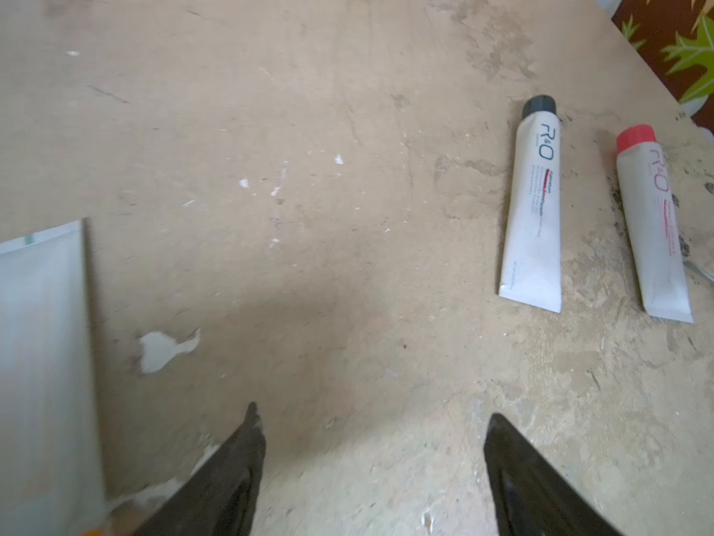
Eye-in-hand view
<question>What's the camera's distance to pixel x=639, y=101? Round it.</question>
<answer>about 0.31 meters</answer>
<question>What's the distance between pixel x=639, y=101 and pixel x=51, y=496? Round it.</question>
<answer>about 0.56 meters</answer>
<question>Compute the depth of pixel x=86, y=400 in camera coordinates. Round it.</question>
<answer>about 0.16 meters</answer>
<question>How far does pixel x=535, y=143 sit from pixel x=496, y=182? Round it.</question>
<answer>about 0.04 meters</answer>
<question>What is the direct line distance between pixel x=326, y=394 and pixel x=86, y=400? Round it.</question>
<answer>about 0.12 meters</answer>
